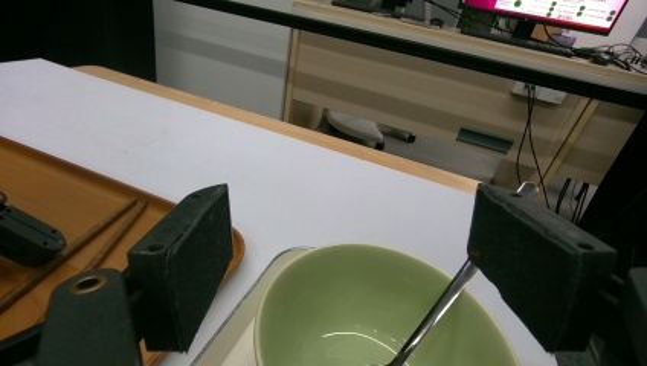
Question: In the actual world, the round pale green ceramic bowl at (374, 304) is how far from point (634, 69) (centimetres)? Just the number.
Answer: 149.7

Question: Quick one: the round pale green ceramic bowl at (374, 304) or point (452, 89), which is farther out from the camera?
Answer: point (452, 89)

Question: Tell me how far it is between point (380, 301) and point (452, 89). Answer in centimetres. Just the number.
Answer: 125.8

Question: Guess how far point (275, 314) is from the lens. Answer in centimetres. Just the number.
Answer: 16.3

